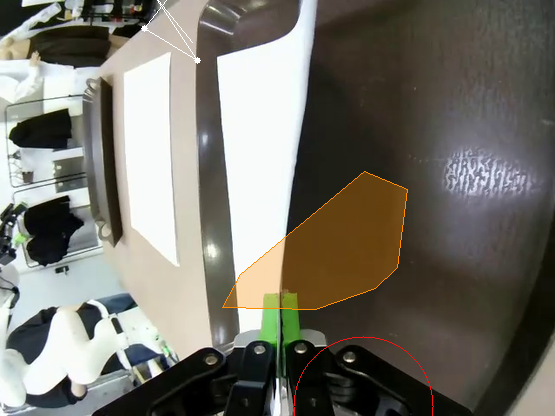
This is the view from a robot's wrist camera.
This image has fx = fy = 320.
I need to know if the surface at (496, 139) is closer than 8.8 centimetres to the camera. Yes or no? No
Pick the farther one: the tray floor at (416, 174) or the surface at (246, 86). Measured from the camera, the farther of the tray floor at (416, 174) and the surface at (246, 86) is the surface at (246, 86).
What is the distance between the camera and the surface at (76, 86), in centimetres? The camera depth at the surface at (76, 86) is 346.4 centimetres.
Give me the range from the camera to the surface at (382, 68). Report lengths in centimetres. Along the camera's viewing axis, the surface at (382, 68) is 16.2 centimetres out.
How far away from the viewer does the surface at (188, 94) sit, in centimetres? The estimated depth of the surface at (188, 94) from the camera is 33.0 centimetres.
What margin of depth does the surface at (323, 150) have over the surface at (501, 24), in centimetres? The additional distance from the camera to the surface at (323, 150), beyond the surface at (501, 24), is 10.1 centimetres.
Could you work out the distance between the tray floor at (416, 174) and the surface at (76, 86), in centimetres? Straight-line distance, the tray floor at (416, 174) to the surface at (76, 86): 464.8 centimetres.
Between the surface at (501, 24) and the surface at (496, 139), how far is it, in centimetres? The segment joining the surface at (496, 139) and the surface at (501, 24) has a length of 5.9 centimetres.
